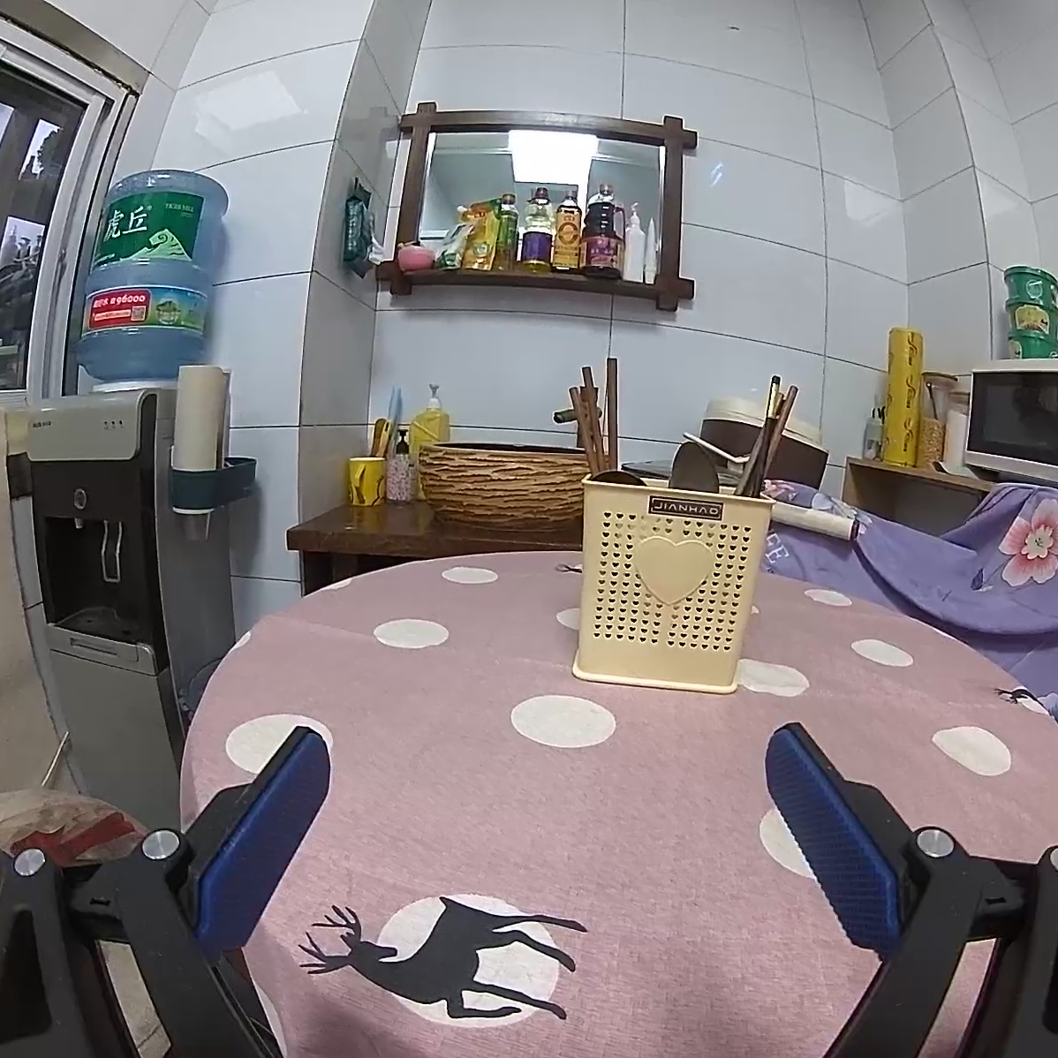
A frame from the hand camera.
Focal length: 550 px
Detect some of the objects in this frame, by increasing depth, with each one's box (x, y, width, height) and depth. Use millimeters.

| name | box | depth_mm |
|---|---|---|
| cream plastic utensil holder | [573, 480, 200, 213] | 390 |
| blue water jug | [77, 170, 151, 212] | 611 |
| white paper cup stack | [171, 365, 59, 151] | 698 |
| black water dispenser | [28, 387, 206, 441] | 699 |
| brown woven basket | [419, 443, 168, 87] | 912 |
| wooden framed mirror | [377, 102, 320, 210] | 1129 |
| yellow cylindrical container | [881, 328, 42, 138] | 1136 |
| yellow mug | [347, 457, 39, 49] | 1141 |

